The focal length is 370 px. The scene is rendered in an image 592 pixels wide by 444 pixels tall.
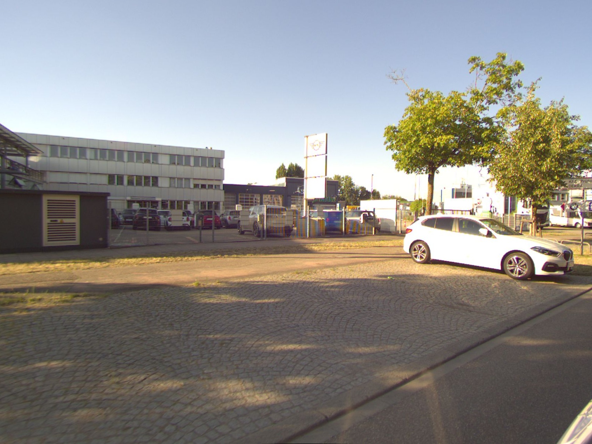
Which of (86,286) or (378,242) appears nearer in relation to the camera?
(86,286)

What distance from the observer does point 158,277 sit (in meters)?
7.43

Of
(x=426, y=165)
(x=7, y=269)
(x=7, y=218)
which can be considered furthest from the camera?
(x=426, y=165)

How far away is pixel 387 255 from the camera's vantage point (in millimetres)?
11614

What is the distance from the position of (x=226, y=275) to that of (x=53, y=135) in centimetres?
5845

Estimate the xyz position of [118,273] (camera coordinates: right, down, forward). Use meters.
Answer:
(-3.71, 1.03, 7.82)

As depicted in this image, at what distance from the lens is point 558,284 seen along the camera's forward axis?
25.9ft

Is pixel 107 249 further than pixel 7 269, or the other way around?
pixel 107 249

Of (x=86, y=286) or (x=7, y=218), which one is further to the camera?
(x=7, y=218)

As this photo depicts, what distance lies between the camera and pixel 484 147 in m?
17.0

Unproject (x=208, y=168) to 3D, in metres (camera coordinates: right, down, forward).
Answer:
(-14.82, -8.73, 62.96)

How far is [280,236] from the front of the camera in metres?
18.4

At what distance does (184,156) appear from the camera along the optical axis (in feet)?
202

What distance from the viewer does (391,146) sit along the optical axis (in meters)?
19.9

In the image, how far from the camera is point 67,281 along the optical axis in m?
7.03

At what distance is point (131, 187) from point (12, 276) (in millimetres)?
55283

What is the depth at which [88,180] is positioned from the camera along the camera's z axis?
2209 inches

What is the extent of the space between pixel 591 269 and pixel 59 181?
2448 inches

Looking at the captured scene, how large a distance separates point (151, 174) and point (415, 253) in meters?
56.1

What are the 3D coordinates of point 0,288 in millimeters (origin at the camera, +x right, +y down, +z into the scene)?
(-4875, 1060, 6246)

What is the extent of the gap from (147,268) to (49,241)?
16.9 feet

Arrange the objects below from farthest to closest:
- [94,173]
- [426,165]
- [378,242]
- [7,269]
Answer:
[94,173], [426,165], [378,242], [7,269]

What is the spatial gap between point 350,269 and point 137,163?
56979mm
